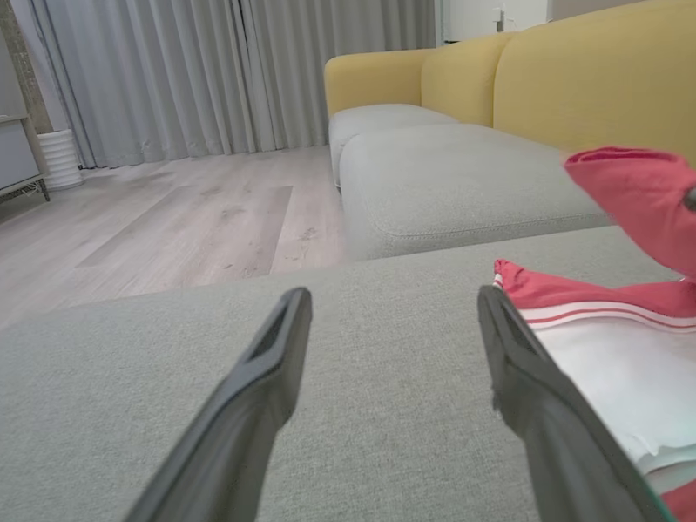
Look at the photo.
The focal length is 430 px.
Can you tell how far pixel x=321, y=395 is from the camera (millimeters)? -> It's about 262 mm away.
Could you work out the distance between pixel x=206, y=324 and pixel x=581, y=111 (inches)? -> Looks like 40.7 in.
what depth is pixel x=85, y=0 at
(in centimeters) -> About 318.4 cm from the camera.
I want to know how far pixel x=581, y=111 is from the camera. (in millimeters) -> Estimated at 1002 mm.
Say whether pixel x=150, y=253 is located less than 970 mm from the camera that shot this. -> No
